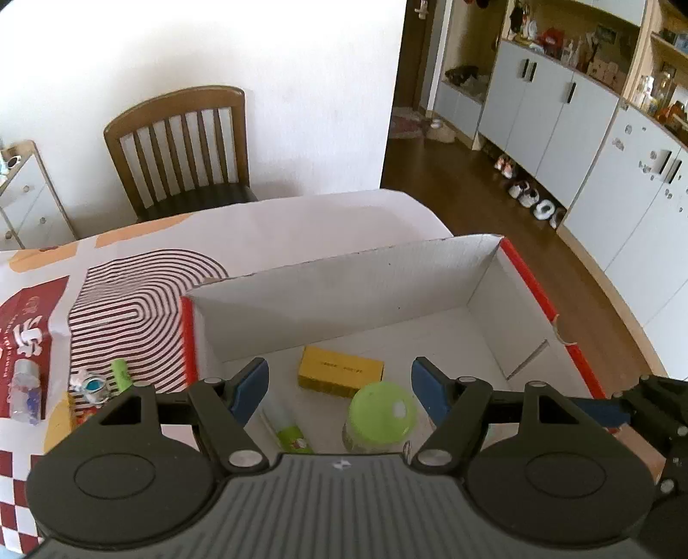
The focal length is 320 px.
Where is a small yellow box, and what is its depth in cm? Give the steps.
Location: (326, 371)
Edges: (335, 395), (344, 353)
Span in the image = sqrt((344 - 335)^2 + (395 - 353)^2) = 43 px
Real span: about 3.8 cm
Depth = focal length * real span / span in the image = 320 * 3.8 / 43 = 28.3 cm
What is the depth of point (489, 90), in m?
1.824
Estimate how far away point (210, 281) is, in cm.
21.6
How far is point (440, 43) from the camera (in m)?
2.029
